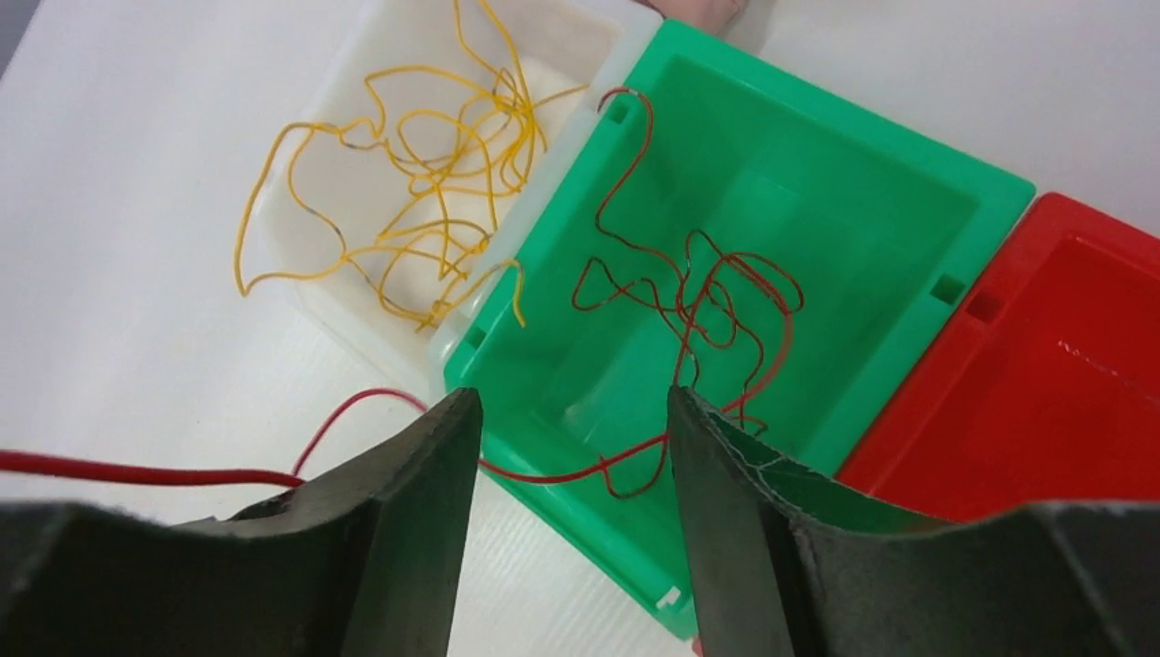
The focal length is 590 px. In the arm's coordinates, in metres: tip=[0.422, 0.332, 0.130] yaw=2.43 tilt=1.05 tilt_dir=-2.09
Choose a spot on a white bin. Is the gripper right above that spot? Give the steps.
White bin: at (582, 40)
Spot straight below the gripper: (657, 401)
Error right in the image ≈ -0.010 m
Error up in the image ≈ 0.127 m
Image right, in the arm's axes = (cos(yaw), sin(yaw)) = (cos(2.43), sin(2.43)) = (-0.757, 0.653)
Image up, in the arm's axes = (-sin(yaw), cos(yaw)) = (-0.653, -0.757)
Move = error right × image right + error up × image up = -0.010 × (-0.757, 0.653) + 0.127 × (-0.653, -0.757) = (-0.075, -0.103) m
New position = tip + move = (0.422, 0.332) + (-0.075, -0.103) = (0.347, 0.229) m
Distance to move = √((-0.075)² + (-0.103)²) = 0.127 m
Lined up (within 0.02 m)? 0.127 ≥ 0.02, so no
